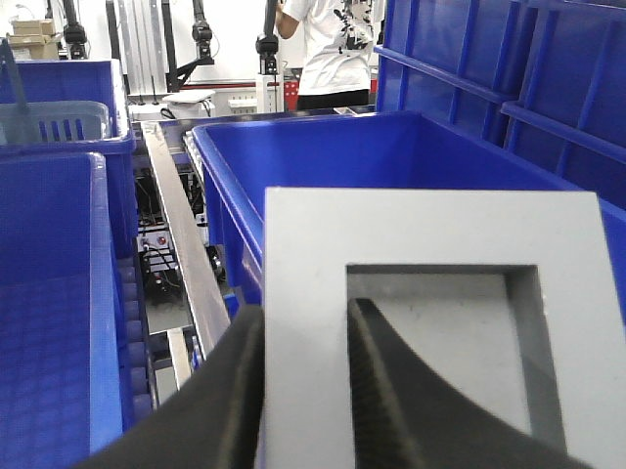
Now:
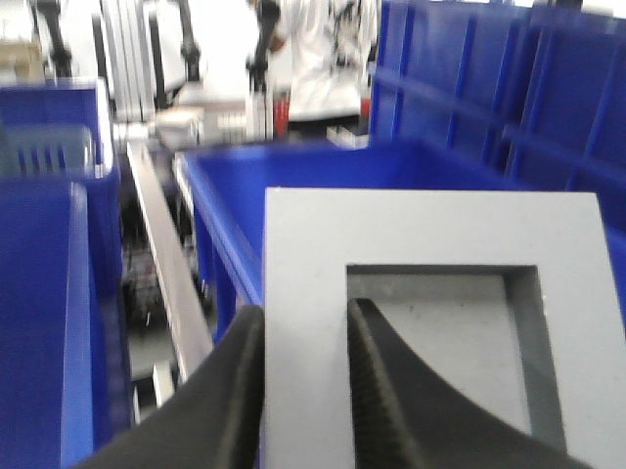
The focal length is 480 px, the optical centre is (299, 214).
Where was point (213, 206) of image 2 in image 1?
[222, 174]
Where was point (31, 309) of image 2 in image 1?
[55, 266]
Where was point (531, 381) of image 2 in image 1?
moved
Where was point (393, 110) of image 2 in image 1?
[399, 88]
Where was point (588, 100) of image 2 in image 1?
[582, 76]
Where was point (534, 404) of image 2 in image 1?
moved
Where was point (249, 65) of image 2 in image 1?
[259, 46]
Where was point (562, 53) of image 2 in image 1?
[559, 30]
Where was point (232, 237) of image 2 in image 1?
[237, 197]
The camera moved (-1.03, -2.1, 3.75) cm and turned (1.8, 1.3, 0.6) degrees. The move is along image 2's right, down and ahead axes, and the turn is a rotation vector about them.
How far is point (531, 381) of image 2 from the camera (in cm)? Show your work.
Match in image 1: it moved, so can't triangulate
Depth by eye ≈ 12.0 cm
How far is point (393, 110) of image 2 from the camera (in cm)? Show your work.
Match in image 1: (399, 88)
Lens distortion: small
Without the rotation = (399, 88) rotated by (-1.8, -1.3, -0.6) degrees = (386, 104)
Parallax in x = 386 - 393 = -7 px, too small to triangulate
Depth by eye ≈ 107.3 cm
